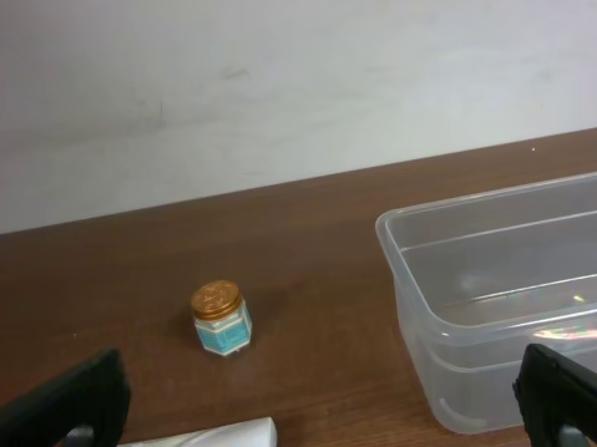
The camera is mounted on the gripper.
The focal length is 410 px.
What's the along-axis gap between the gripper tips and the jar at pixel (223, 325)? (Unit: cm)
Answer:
It's 17.8 cm.
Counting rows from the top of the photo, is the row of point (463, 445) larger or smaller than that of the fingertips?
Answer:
The row number is larger for point (463, 445).
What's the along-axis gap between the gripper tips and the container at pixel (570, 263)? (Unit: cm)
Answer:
It's 22.3 cm.
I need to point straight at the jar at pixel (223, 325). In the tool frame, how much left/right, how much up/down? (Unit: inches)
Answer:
Move 3.1 in left and 5.4 in down.
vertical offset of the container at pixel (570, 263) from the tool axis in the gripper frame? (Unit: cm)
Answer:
Go 10.8 cm down.
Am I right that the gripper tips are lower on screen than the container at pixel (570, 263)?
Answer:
Yes.
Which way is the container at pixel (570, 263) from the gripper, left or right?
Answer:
Looks like right.
